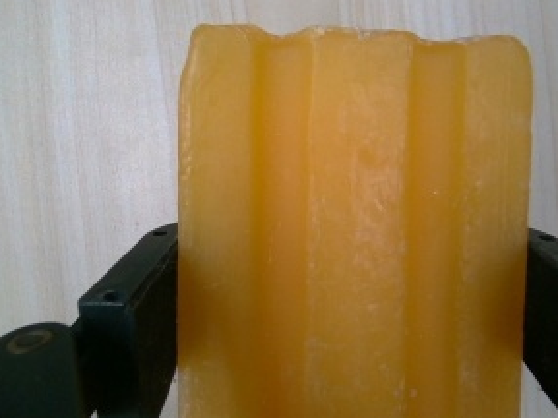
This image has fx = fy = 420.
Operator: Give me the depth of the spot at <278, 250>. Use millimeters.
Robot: 78 mm
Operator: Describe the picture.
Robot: A yellow-orange block with lengthwise grooves sits between two black gripper jaws, above a pale wood-grain surface.
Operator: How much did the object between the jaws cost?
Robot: I can't tell its price from the photo.
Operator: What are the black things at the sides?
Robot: They look like the jaws of a gripper.
